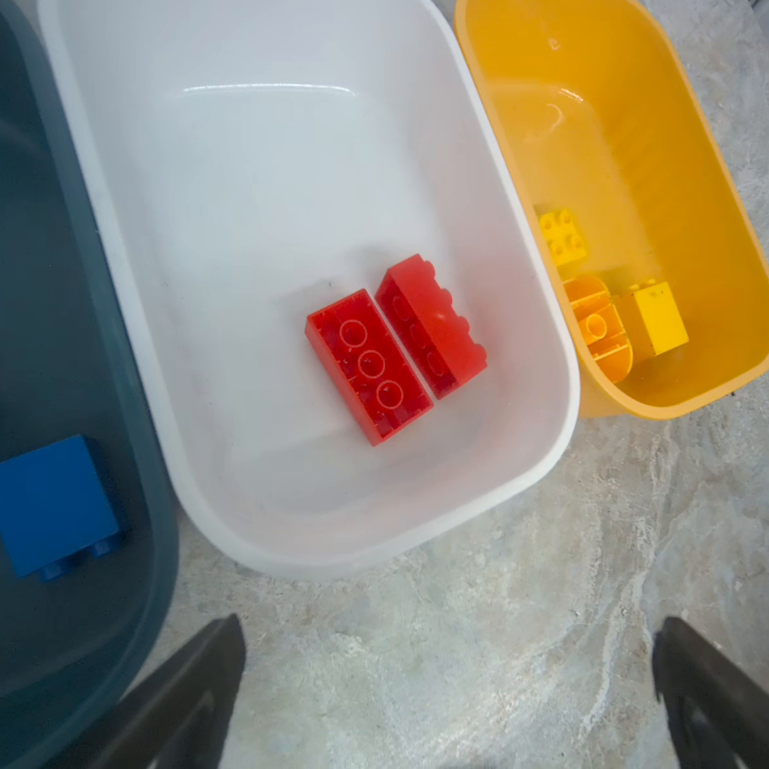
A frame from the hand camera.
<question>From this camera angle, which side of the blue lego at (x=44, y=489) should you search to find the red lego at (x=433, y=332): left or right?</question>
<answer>right</answer>
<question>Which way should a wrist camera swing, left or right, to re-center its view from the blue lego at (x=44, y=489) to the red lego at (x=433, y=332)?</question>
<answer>right</answer>
